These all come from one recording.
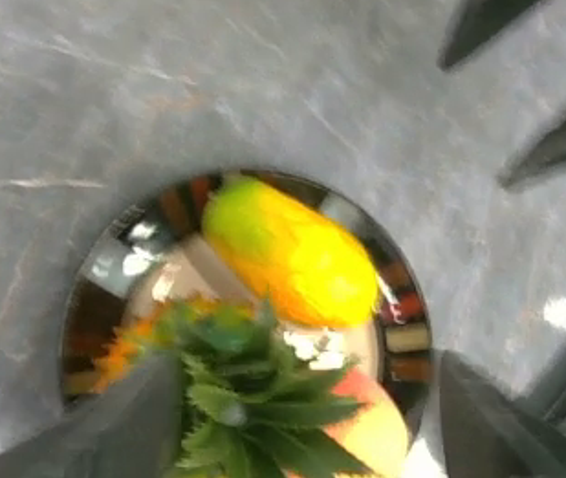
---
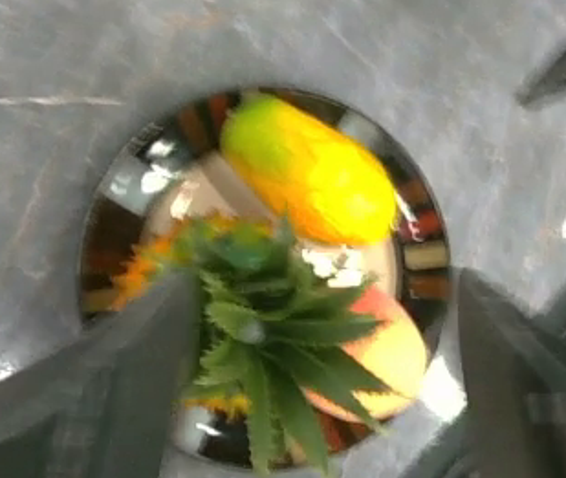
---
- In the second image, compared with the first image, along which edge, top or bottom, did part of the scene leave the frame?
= top
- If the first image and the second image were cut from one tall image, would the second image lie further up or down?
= down
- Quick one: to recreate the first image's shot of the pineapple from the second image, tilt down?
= no
